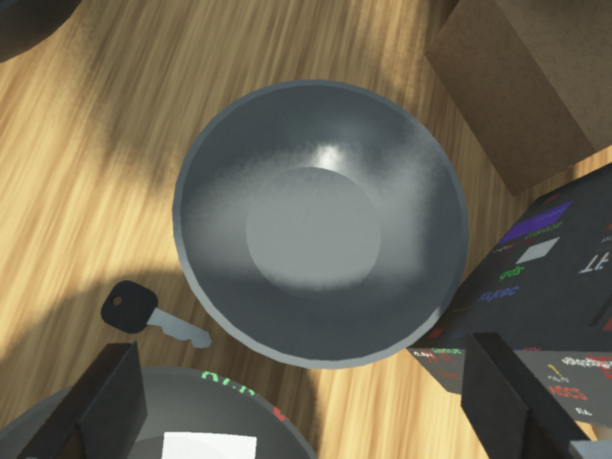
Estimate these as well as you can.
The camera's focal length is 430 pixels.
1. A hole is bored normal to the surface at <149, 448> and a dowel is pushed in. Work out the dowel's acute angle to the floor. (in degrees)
90 degrees
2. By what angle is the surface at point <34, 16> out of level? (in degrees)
79 degrees
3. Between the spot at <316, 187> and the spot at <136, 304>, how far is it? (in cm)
9cm
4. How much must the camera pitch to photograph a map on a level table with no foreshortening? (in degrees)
18 degrees
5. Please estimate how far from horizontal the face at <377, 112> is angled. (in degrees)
66 degrees
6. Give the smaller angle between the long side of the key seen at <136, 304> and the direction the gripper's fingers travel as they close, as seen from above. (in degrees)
26 degrees
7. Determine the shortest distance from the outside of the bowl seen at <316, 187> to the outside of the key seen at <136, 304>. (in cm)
2cm
